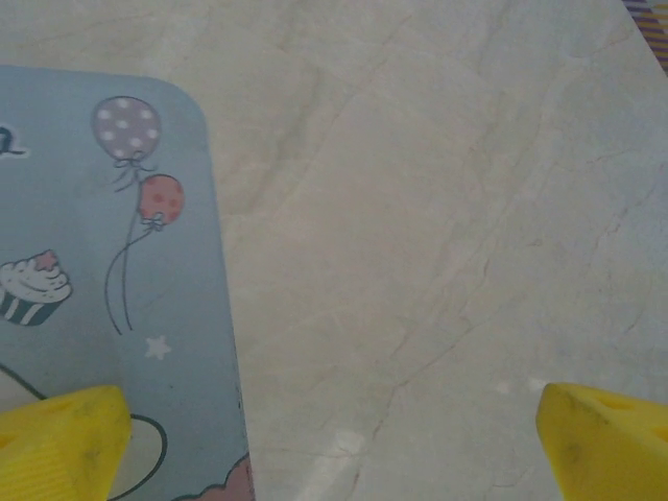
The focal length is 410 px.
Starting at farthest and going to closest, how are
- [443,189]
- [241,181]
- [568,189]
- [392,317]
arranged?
[568,189], [443,189], [392,317], [241,181]

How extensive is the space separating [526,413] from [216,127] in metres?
0.239

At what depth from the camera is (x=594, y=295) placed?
28.9 centimetres

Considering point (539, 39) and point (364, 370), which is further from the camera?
point (539, 39)

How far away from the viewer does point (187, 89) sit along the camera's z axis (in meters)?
0.187

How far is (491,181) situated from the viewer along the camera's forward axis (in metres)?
0.261

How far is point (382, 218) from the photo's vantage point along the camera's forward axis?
0.222m

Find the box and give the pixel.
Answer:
(177,313)

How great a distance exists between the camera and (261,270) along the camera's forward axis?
0.190 m

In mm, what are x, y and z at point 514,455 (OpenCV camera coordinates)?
(109, 120, 238)

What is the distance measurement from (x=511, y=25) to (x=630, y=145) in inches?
5.78

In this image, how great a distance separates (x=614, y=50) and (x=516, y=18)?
11.7 cm

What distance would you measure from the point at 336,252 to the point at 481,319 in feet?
0.333

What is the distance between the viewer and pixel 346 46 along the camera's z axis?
0.748 ft

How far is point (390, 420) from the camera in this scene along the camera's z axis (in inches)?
8.17

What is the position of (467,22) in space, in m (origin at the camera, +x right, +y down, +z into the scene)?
(0.093, -0.154, 0.273)

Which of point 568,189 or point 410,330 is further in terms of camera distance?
point 568,189

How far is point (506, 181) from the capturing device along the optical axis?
26.7cm
